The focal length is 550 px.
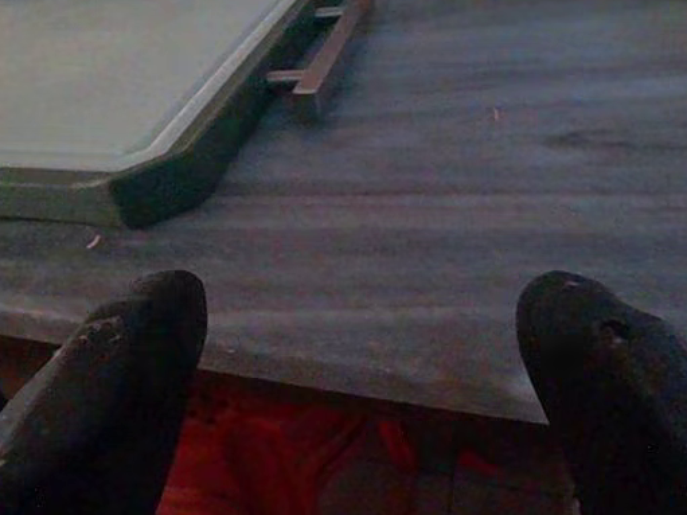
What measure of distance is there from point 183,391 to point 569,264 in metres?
0.120

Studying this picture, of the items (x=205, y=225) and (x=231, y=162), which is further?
(x=231, y=162)

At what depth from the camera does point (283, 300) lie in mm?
162

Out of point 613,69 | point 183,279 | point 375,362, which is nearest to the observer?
point 183,279

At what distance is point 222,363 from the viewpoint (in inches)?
6.14

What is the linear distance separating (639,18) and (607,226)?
18.5cm

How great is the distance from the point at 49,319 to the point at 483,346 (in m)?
0.130

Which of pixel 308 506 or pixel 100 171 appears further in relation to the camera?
pixel 308 506

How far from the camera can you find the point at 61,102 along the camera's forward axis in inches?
9.25

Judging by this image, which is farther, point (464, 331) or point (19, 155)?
point (19, 155)

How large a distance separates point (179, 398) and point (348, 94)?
20.3cm

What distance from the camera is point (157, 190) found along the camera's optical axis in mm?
190

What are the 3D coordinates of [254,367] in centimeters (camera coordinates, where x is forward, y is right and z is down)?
(15.4, -2.5, 3.1)

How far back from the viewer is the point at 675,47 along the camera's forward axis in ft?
0.867

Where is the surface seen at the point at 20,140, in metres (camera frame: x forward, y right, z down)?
(0.210, -0.126, -0.045)

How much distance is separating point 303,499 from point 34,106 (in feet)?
1.326

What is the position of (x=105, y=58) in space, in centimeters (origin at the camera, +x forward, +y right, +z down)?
(27.2, -11.9, -10.0)

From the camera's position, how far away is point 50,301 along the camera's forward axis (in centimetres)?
17.1

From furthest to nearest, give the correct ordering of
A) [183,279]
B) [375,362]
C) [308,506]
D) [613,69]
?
[308,506], [613,69], [375,362], [183,279]

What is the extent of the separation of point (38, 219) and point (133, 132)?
48 mm

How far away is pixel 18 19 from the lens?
344 millimetres

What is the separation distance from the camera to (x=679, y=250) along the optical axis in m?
0.163

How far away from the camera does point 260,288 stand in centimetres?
16.6
